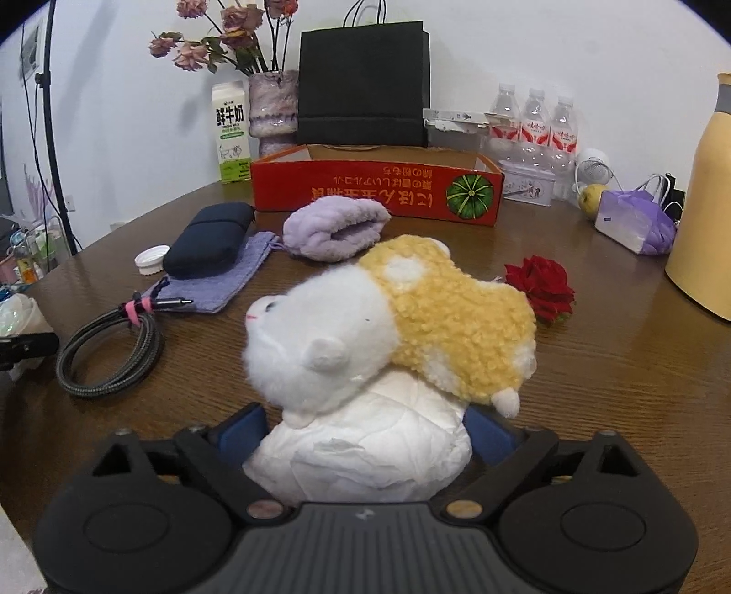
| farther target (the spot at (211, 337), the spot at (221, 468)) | the spot at (211, 337) |
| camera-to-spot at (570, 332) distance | 218 millimetres |
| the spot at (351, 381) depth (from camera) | 114 millimetres |
